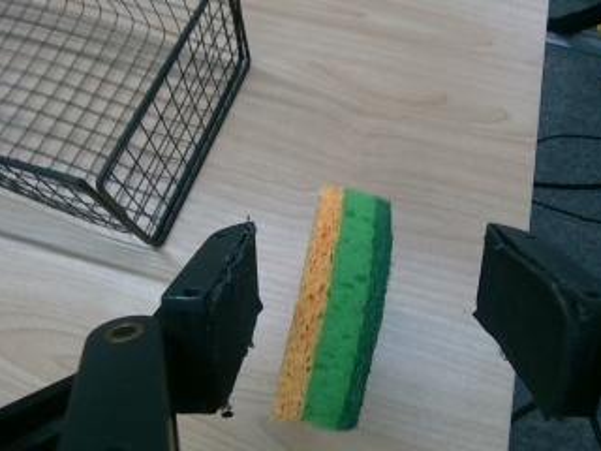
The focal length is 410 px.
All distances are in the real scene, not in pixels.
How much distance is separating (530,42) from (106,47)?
1.005ft

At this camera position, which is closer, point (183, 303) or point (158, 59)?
point (183, 303)

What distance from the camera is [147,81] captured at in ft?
0.921

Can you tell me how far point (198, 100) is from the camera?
27.2 cm

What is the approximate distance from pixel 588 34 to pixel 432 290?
126.0cm

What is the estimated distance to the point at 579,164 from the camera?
3.023 feet

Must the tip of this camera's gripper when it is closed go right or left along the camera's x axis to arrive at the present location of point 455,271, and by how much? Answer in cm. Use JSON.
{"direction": "right", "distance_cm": 7.0}

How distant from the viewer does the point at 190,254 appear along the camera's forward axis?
0.768 feet

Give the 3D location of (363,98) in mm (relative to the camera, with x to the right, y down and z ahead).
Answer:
(43, -86, 273)

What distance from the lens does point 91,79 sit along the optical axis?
0.283 metres

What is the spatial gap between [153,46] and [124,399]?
291 mm

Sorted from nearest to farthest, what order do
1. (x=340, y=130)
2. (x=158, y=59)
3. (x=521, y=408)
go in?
(x=340, y=130), (x=158, y=59), (x=521, y=408)

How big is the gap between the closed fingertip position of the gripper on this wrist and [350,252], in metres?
0.015

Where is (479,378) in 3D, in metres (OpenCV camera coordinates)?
(0.093, 0.079, 0.203)

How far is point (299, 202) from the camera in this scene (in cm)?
24.4

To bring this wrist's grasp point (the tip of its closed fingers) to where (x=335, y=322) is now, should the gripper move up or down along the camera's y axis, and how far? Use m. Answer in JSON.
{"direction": "down", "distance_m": 0.020}

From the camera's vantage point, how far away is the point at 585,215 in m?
0.872

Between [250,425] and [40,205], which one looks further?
[40,205]

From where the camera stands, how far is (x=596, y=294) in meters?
0.065

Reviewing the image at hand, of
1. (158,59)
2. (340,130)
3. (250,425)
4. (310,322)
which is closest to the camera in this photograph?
(310,322)

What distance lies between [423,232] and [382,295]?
0.125m

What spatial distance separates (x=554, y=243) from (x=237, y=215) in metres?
0.855

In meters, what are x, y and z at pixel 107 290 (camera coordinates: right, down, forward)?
(-0.103, 0.035, 0.228)

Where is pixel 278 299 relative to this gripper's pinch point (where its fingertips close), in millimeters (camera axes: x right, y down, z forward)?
(-29, 32, 111)

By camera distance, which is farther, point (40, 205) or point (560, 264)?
point (40, 205)

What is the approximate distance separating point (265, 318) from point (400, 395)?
0.080m

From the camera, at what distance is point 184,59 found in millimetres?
288
